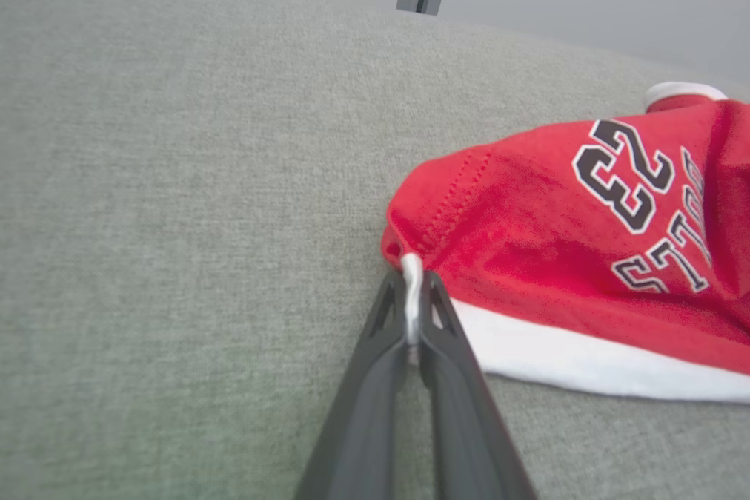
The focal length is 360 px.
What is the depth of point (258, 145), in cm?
13.2
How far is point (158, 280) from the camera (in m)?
0.096
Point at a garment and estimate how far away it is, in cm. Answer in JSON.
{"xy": [658, 245], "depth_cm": 11.4}
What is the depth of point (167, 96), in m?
0.137
